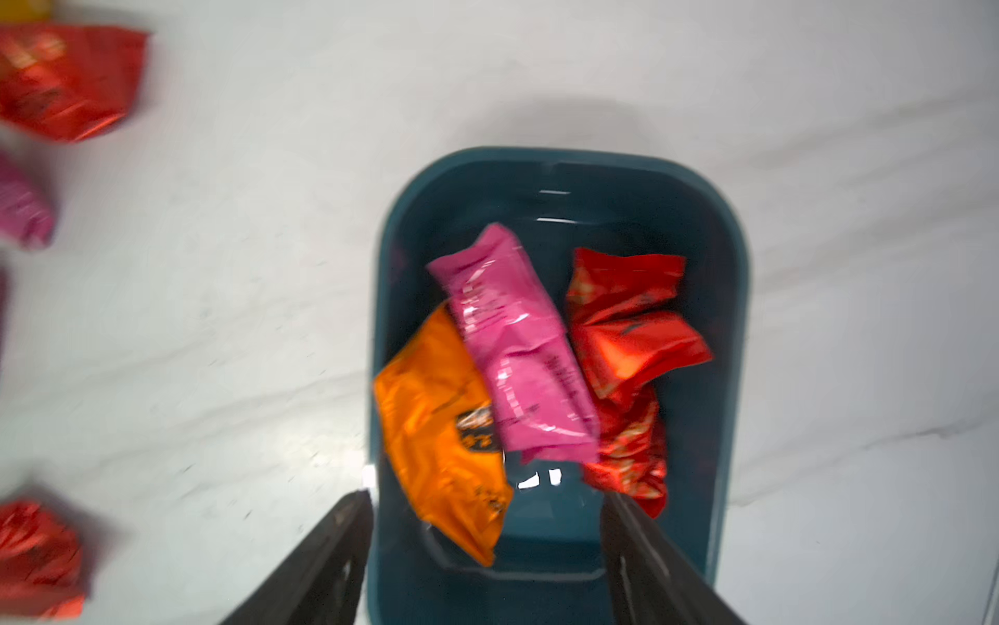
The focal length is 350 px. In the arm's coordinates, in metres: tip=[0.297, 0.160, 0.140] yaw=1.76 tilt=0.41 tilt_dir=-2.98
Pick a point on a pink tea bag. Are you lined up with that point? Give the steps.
Pink tea bag: pixel (501, 304)
Spot straight below the gripper: (489, 428)
Gap right in the image ≈ 0.005 m
Gap up in the image ≈ 0.051 m
Image right, in the arm's axes = (cos(yaw), sin(yaw)) = (cos(1.76), sin(1.76)) = (-0.188, 0.982)
Image up, in the arm's axes = (-sin(yaw), cos(yaw)) = (-0.982, -0.188)
Move = gap right * image right + gap up * image up = 0.005 * (-0.188, 0.982) + 0.051 * (-0.982, -0.188) = (-0.051, -0.005) m
Goal = tip + move = (0.297, 0.160) + (-0.051, -0.005) = (0.246, 0.155) m
Distance to move = sqrt((-0.051)^2 + (-0.005)^2) = 0.051 m
Lined up (within 0.02 m)? 0.051 >= 0.02, so no
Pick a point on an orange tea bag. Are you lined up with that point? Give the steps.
Orange tea bag: pixel (432, 396)
Spot straight below the gripper: (489, 428)
Gap right in the image ≈ -0.025 m
Gap up in the image ≈ 0.014 m
Image right, in the arm's axes = (cos(yaw), sin(yaw)) = (cos(1.76), sin(1.76)) = (-0.188, 0.982)
Image up, in the arm's axes = (-sin(yaw), cos(yaw)) = (-0.982, -0.188)
Move = gap right * image right + gap up * image up = -0.025 * (-0.188, 0.982) + 0.014 * (-0.982, -0.188) = (-0.009, -0.027) m
Goal = tip + move = (0.297, 0.160) + (-0.009, -0.027) = (0.288, 0.133) m
Distance to move = sqrt((-0.009)^2 + (-0.027)^2) = 0.028 m
Lined up (within 0.02 m)? 0.028 >= 0.02, so no
